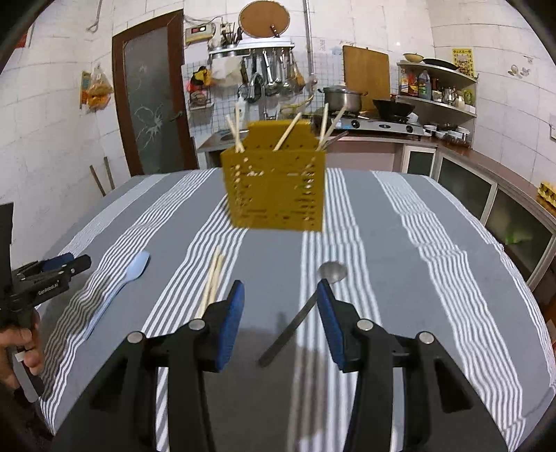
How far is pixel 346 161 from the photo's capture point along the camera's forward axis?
117.6 cm

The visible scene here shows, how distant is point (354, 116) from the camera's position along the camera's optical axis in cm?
115.3

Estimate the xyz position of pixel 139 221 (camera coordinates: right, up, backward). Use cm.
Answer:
(-29.6, 1.6, -38.6)

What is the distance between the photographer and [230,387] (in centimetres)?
14.6

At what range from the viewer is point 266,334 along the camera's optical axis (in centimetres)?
19.3

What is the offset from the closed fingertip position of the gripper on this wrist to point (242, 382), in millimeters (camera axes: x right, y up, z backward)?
(-33, -98, -20)

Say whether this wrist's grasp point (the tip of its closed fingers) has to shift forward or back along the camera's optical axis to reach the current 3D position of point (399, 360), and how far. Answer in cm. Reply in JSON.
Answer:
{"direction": "back", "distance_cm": 6.7}

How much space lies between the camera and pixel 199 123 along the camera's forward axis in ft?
4.607

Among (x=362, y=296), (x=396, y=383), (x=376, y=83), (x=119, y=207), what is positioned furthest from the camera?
(x=376, y=83)

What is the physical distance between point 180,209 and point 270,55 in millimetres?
1360

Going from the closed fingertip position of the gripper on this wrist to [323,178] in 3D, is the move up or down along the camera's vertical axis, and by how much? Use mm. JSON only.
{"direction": "up", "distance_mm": 106}

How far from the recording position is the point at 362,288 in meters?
0.229

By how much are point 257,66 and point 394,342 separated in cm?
160.7

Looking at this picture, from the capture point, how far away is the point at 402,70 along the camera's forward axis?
124.2 centimetres

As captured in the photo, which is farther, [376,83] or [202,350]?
[376,83]

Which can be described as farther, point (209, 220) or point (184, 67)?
point (184, 67)

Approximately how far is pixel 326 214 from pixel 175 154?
1583 mm

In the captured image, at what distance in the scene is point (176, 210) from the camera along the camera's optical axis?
41.0 cm

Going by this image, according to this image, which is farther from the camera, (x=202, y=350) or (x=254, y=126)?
(x=254, y=126)

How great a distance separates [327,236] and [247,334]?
185mm

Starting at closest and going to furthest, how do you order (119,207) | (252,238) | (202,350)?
(202,350), (252,238), (119,207)

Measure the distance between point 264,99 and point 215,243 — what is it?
133.7 centimetres

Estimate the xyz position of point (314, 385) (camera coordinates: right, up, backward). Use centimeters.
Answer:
(3.0, -13.3, -14.4)

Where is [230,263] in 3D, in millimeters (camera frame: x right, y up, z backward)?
(-64, -46, -281)

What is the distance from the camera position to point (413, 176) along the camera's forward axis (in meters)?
0.513

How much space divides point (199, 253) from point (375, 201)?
1.104 feet

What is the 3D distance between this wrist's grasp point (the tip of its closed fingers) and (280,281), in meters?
0.125
